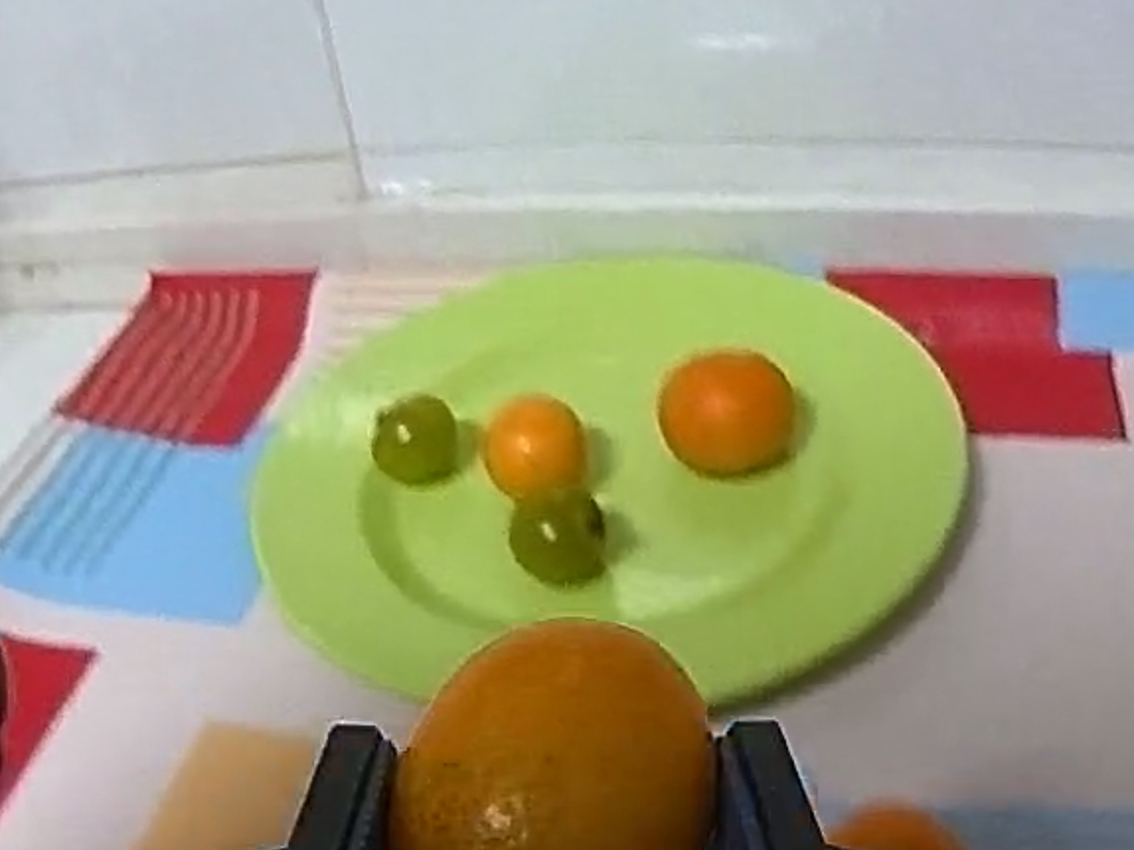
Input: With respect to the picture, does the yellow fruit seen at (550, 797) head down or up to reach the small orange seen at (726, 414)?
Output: up
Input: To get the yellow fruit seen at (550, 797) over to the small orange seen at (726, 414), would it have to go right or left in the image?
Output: right
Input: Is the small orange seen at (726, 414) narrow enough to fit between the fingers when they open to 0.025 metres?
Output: nope
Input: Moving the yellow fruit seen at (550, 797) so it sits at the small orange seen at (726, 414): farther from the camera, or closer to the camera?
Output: farther
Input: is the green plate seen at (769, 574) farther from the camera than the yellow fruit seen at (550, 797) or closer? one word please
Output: farther
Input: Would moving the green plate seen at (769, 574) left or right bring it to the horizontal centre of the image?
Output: left
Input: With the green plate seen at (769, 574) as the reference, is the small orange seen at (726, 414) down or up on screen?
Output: up
